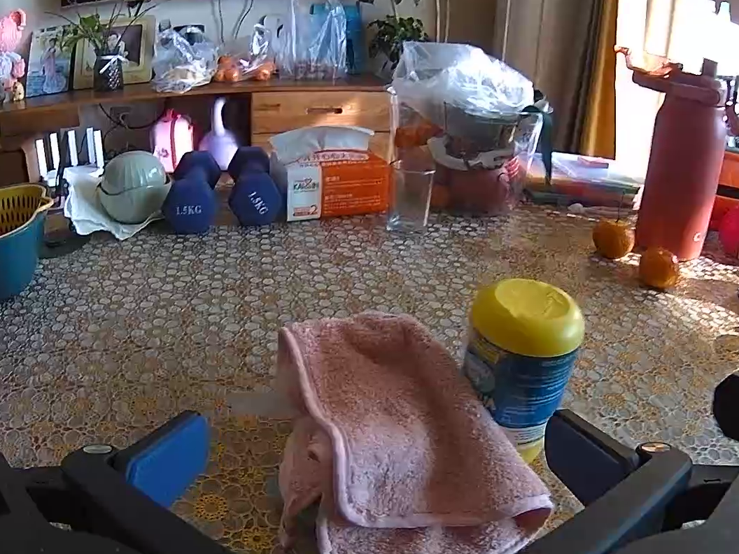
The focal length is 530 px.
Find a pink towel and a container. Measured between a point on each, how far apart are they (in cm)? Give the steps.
Pink towel: at (412, 472), depth ≈ 24.7 cm
Container: at (525, 327), depth ≈ 24.7 cm
Gap in the image plane ≈ 9.0 cm
Depth gap = 24.7 − 24.7 = 0.0 cm
Straight-line distance = √(gap in the image plane² + depth gap²) = √(9.0² + 0.0²) = 9.0 cm
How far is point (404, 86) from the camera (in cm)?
60.5
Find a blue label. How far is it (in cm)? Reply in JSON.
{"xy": [517, 387], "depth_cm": 25.6}
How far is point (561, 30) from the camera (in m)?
1.612
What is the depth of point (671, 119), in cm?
54.4
